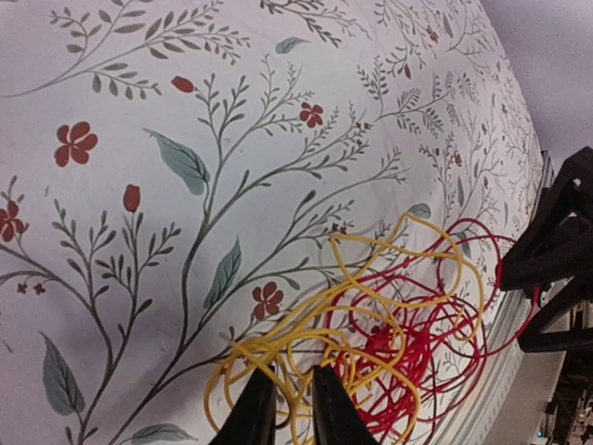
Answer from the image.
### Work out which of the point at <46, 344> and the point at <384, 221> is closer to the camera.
It looks like the point at <46, 344> is nearer.

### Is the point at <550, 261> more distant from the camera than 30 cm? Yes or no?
No.

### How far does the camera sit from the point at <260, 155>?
Somewhere near 13.0 cm.

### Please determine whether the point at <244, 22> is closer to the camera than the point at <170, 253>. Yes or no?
No.

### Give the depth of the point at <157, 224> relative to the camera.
That's 10.5 cm.

